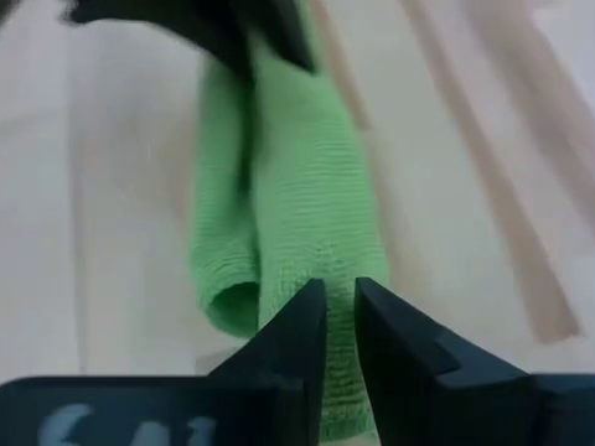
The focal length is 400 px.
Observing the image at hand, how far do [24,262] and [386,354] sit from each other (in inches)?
6.40

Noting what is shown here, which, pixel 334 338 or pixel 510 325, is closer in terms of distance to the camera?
pixel 334 338

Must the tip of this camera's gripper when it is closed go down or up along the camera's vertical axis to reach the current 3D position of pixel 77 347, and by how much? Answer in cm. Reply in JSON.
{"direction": "down", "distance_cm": 2.8}

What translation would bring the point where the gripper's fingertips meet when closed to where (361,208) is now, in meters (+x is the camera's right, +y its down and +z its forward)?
(0.009, -0.025, 0.013)

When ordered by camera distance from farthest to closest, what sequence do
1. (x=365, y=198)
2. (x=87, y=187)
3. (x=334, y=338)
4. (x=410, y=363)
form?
(x=87, y=187) > (x=365, y=198) > (x=334, y=338) > (x=410, y=363)

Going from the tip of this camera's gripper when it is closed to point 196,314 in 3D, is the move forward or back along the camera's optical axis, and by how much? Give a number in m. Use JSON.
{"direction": "forward", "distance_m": 0.044}

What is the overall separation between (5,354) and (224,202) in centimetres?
10.9

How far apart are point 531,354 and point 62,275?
18.1 centimetres

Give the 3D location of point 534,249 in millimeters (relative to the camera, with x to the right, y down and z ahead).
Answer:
(87, 10, 146)

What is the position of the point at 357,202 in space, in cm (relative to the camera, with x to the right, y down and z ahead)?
(1.8, -0.6, 12.2)

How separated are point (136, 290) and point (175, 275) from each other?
0.016m

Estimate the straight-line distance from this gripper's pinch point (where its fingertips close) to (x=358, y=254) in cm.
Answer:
1.4

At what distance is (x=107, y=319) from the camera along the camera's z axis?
0.156 m

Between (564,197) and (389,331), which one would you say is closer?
(389,331)

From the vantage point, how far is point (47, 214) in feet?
0.577

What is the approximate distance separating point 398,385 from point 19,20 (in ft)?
0.888

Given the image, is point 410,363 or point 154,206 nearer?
point 410,363

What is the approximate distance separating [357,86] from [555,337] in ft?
0.414

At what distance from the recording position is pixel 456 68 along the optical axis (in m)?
0.178

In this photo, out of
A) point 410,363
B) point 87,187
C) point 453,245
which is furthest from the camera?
point 87,187

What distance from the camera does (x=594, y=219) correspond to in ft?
0.484

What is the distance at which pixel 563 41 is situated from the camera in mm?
177

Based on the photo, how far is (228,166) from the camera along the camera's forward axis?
14.4 cm

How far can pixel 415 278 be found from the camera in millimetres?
148

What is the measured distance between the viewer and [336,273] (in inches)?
4.31

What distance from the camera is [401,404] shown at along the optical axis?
0.069 m

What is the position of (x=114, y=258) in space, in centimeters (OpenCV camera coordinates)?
(-7.5, 1.5, 16.5)
